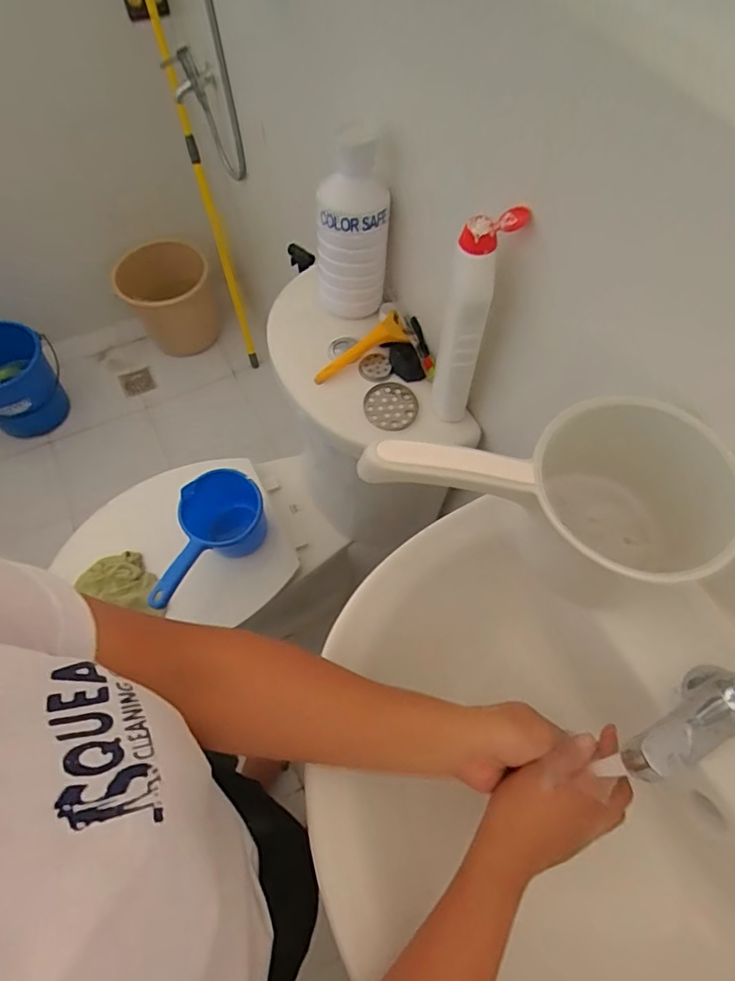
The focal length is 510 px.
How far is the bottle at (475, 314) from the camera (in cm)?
56.0
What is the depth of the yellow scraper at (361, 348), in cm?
70.0
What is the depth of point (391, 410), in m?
0.682
